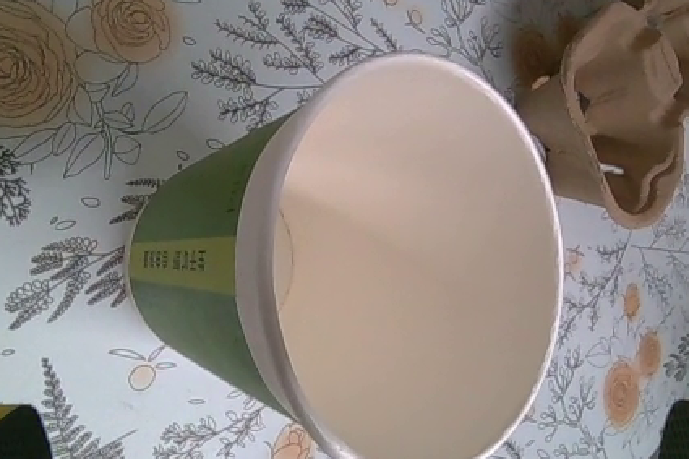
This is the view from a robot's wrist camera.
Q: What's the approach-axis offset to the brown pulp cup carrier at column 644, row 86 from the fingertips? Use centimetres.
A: 26.5 cm
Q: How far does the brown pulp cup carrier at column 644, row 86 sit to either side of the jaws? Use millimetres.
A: 162 mm right
